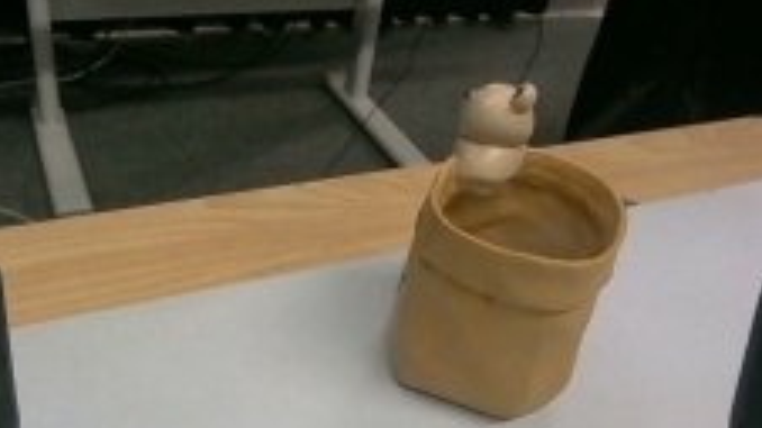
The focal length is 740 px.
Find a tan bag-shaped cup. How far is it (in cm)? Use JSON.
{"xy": [514, 342], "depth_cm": 24.7}
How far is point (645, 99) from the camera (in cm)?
133.1
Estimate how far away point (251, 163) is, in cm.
162.8
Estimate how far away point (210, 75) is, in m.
1.966
